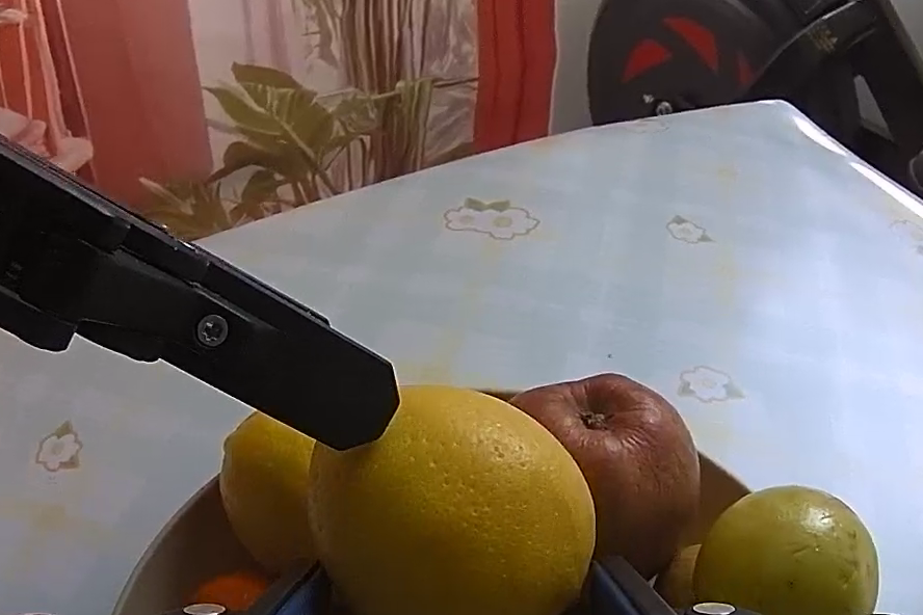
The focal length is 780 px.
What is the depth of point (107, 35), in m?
0.548
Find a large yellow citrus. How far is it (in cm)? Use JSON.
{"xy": [454, 530], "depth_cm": 12.3}
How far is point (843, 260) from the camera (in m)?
0.362
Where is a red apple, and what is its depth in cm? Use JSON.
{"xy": [622, 432], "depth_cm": 19.4}
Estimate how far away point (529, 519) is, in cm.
12.7
